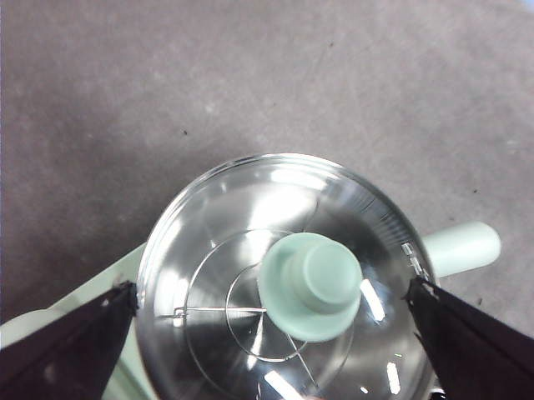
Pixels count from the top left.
Relative to the end effector, the lid at (256, 197) falls on the left.
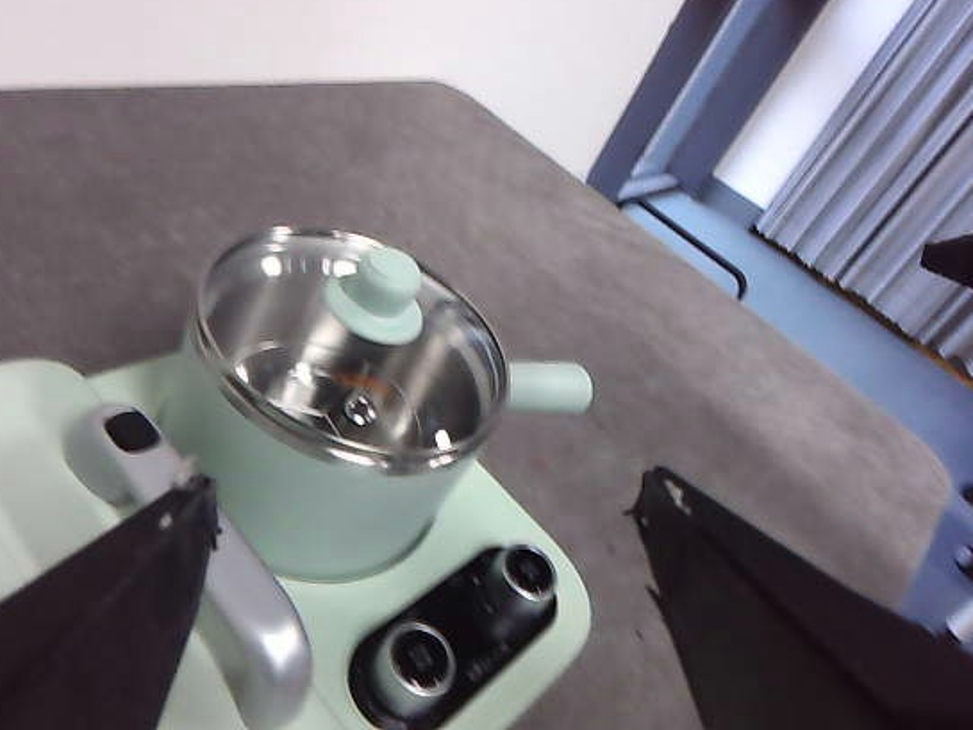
Relative to the end effector, the lid falls on the left.
